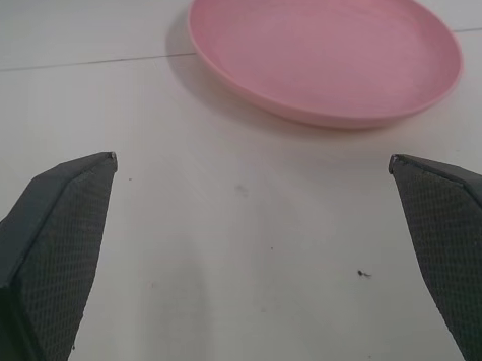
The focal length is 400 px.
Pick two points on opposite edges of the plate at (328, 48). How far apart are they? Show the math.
Physical size ≈ 18.3 cm
Edge pixels: (188, 20), (460, 75)
Size in the image = √((460 - 188)² + (75 - 20)²) = 278 px
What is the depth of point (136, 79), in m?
0.271
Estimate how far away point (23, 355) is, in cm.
6.2
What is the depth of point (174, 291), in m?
0.170
